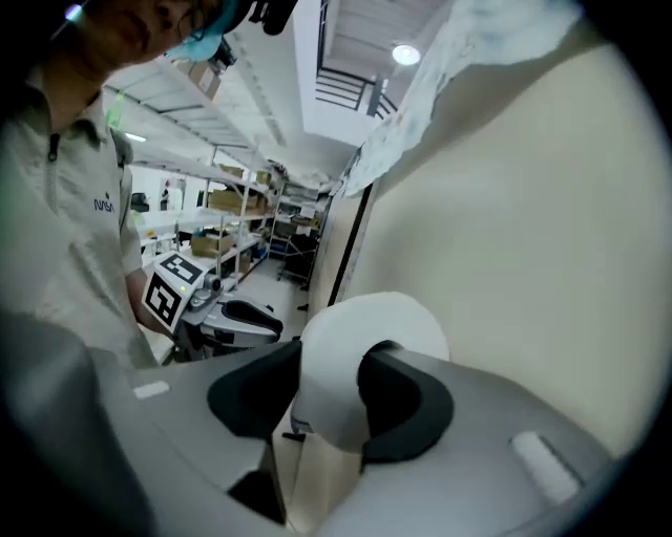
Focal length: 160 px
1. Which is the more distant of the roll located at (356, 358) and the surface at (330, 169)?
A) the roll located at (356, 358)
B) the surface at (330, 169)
B) the surface at (330, 169)
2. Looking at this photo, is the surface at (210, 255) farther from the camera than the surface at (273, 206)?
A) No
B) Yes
A) No
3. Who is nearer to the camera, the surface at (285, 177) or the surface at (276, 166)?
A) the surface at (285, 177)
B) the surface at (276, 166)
B) the surface at (276, 166)
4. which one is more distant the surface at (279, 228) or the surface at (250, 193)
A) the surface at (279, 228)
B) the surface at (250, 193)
A) the surface at (279, 228)
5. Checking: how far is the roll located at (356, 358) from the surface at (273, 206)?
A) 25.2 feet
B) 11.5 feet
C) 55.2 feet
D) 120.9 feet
B) 11.5 feet
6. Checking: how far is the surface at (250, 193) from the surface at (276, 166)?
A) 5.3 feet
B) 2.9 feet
B) 2.9 feet
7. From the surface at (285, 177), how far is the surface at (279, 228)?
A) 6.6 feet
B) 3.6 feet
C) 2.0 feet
B) 3.6 feet
